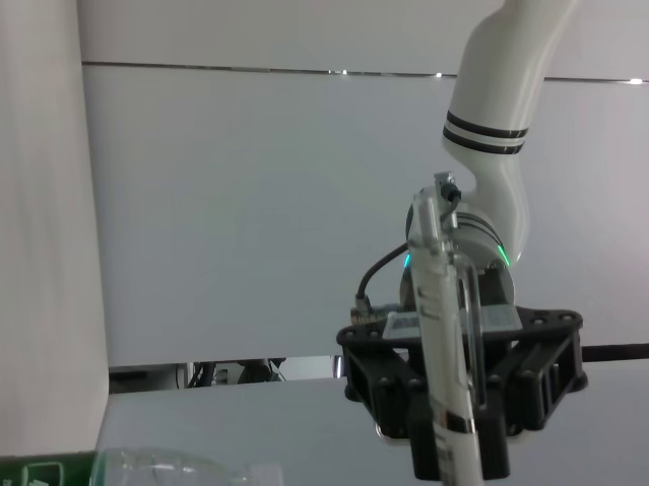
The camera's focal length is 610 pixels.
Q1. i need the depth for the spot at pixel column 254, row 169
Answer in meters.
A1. 0.80 m, roughly.

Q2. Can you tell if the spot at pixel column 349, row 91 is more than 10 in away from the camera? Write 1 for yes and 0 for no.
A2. 1

